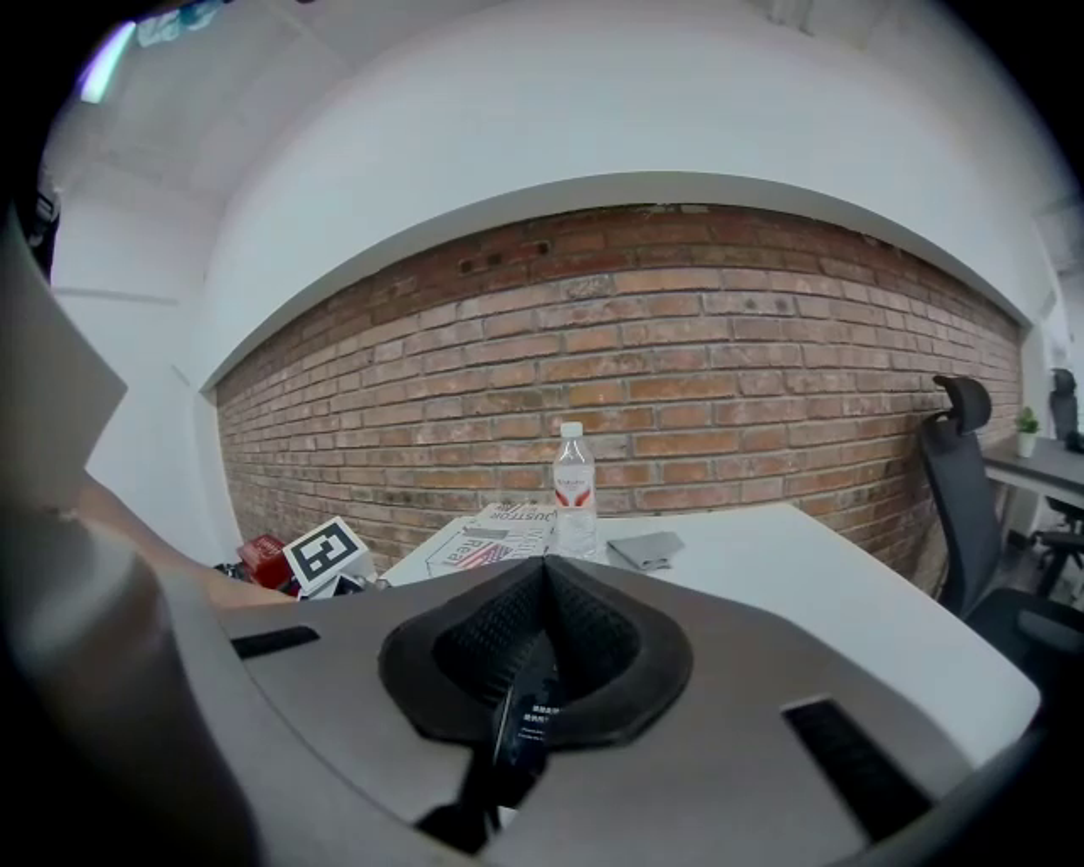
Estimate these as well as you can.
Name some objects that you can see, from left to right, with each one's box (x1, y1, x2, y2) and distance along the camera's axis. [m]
1. clear plastic bottle: [554, 422, 596, 559]; 0.374 m
2. gray folded cloth: [608, 532, 684, 571]; 0.368 m

